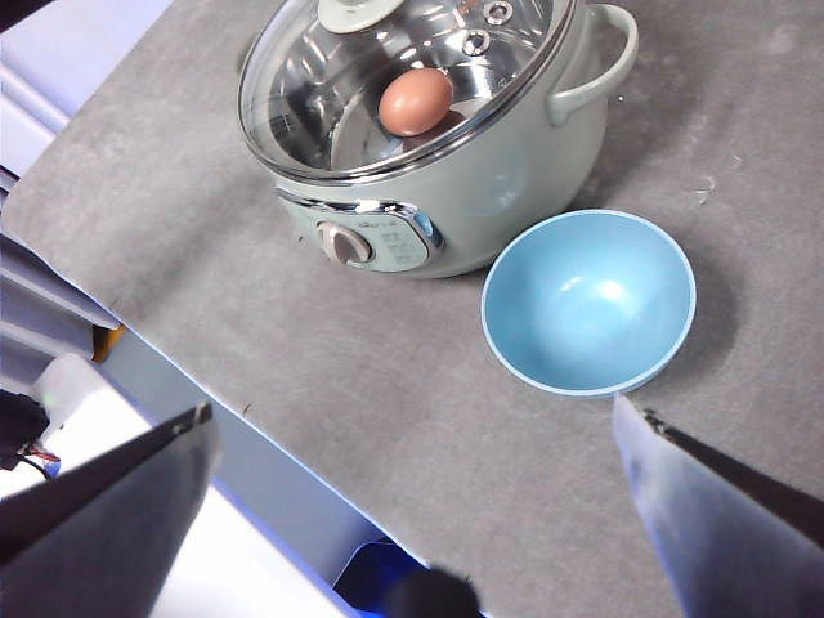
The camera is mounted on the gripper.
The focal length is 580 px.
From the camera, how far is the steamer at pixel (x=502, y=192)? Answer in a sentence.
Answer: Along the camera's viewing axis, the steamer at pixel (x=502, y=192) is 35.2 cm out.
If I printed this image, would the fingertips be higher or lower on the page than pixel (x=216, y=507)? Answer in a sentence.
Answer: In the image, the fingertips appear higher than pixel (x=216, y=507).
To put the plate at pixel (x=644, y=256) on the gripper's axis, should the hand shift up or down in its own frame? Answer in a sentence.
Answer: For pointing at the plate at pixel (x=644, y=256), the required vertical shift in the gripper's frame is down.
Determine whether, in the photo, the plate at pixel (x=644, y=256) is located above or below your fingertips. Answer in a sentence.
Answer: In the photo, the plate at pixel (x=644, y=256) is above the fingertips.
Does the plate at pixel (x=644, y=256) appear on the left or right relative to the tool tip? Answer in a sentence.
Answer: The plate at pixel (x=644, y=256) is positioned to the gripper's right.
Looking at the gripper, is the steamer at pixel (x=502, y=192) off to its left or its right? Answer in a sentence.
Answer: With the gripper as reference, the steamer at pixel (x=502, y=192) sits to the right.
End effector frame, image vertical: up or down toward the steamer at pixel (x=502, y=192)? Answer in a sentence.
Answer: In the gripper's camera frame, the direction toward the steamer at pixel (x=502, y=192) is up.
